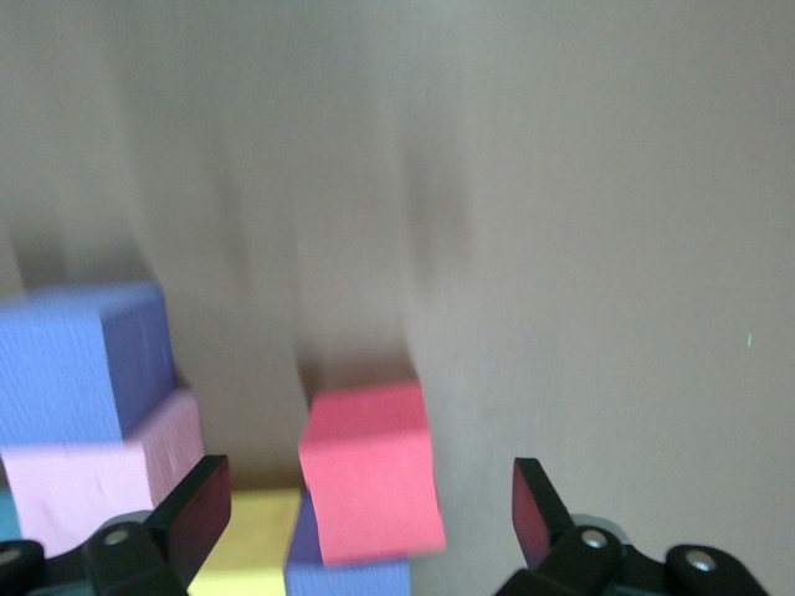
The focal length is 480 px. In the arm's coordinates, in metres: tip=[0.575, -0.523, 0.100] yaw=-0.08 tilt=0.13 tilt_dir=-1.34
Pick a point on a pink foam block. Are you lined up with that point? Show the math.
Pink foam block: at (365, 453)
Going straight down, the gripper lands at: (375, 375)
Offset right in the picture ≈ -0.003 m
Offset up in the picture ≈ -0.012 m
Picture right, in the arm's axes = (cos(yaw), sin(yaw)) = (cos(-0.08), sin(-0.08)) = (0.997, -0.080)
Picture up, in the arm's axes = (-sin(yaw), cos(yaw)) = (0.080, 0.997)
Move = offset right × picture right + offset up × picture up = -0.003 × (0.997, -0.080) + (-0.012) × (0.080, 0.997) = (-0.004, -0.012) m
Target = tip + move = (0.575, -0.523) + (-0.004, -0.012) = (0.571, -0.535) m
Distance to move = √((-0.004)² + (-0.012)²) = 0.013 m
Lined up (within 0.02 m)? 0.013 < 0.02, so yes
